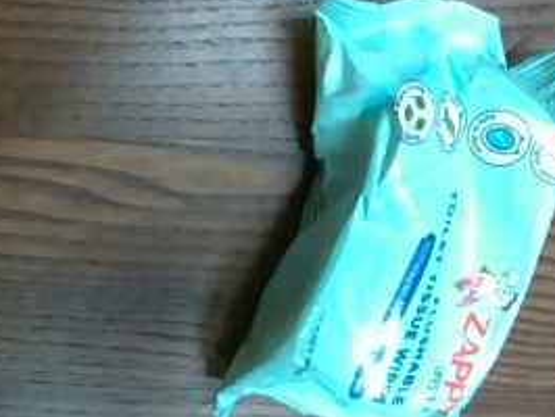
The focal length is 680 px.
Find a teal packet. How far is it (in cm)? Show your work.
Location: (451, 134)
Opposite edges: (306, 205), (534, 264)
Span in pixels = sqrt((534 - 306)^2 + (264 - 205)^2) = 236 px
Real span: about 6.0 cm
Distance from the camera = focal length * real span / span in pixels = 680 * 6.0 / 236 = 17.3 cm
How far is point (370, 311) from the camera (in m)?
0.173
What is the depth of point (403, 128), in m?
0.160
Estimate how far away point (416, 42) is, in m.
0.156
